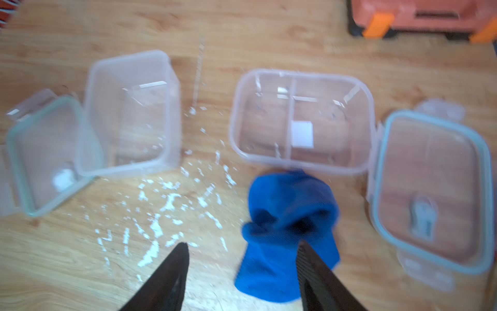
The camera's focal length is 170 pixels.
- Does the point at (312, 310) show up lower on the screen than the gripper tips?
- Yes
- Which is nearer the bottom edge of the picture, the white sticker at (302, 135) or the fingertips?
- The fingertips
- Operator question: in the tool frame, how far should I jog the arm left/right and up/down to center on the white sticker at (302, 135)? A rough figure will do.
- 4 inches to the right, then 1 inch down
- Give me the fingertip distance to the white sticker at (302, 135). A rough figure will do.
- About 10 inches
